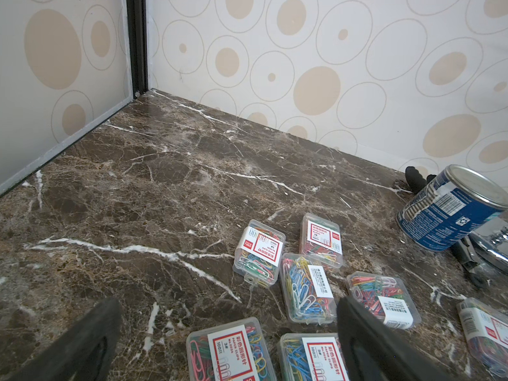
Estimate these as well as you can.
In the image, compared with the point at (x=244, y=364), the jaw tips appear higher.
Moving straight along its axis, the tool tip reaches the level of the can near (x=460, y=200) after 21.0 cm.
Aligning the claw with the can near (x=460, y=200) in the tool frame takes 34.0 cm right and 7.0 cm down.
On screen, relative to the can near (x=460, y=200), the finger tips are lower.
